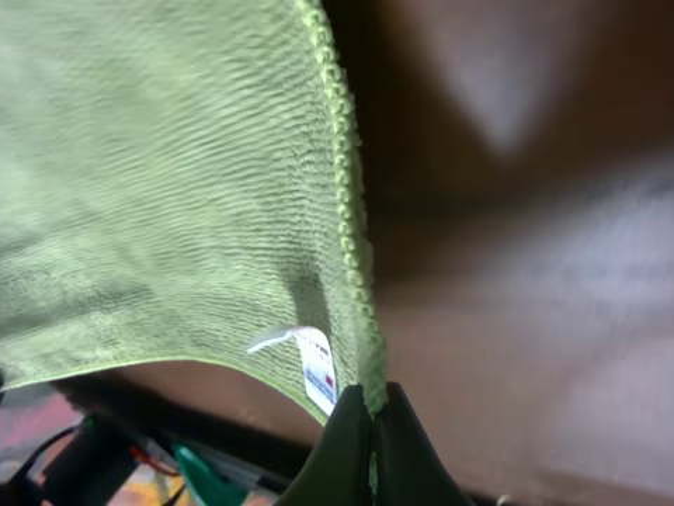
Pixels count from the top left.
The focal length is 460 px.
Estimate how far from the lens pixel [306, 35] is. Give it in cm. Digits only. 8.1
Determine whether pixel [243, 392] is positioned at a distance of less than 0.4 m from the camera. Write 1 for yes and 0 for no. 1
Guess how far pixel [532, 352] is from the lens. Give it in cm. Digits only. 10.6
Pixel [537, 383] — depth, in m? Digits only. 0.114
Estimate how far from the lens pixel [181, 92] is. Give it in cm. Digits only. 10.9
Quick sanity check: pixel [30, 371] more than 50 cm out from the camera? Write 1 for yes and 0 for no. 0
